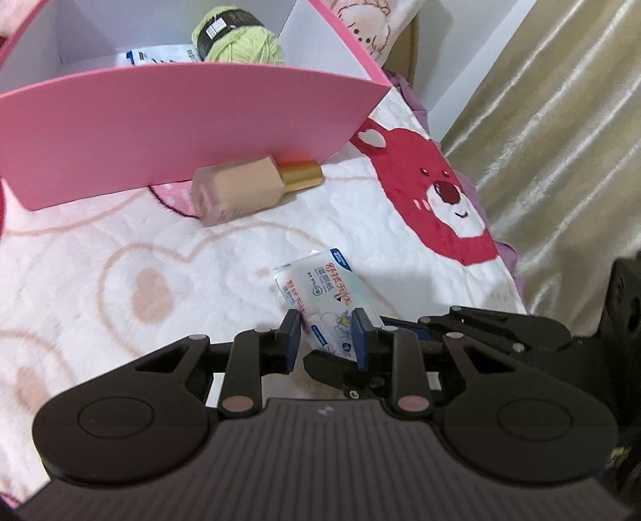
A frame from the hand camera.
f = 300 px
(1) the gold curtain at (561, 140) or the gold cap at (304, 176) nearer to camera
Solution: The gold cap is closer.
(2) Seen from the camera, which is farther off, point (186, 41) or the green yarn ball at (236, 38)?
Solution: Point (186, 41), I'd say.
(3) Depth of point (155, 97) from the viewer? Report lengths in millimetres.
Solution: Around 127 millimetres.
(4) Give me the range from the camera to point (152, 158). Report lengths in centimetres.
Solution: Close to 16.9 centimetres.
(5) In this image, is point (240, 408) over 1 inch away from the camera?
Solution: Yep
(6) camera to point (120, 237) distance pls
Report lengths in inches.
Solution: About 6.5 inches.
